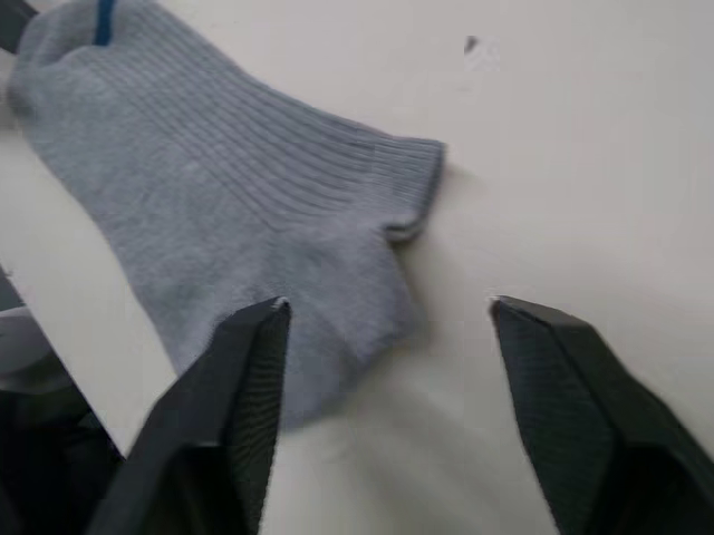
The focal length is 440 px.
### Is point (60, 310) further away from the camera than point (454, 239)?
Yes.

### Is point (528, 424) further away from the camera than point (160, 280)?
No.

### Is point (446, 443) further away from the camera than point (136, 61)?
No.

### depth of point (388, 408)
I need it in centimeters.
10.5

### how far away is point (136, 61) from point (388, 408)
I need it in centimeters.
16.8

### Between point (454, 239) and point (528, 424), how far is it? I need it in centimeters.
4.9

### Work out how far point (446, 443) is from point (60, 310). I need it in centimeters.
13.1

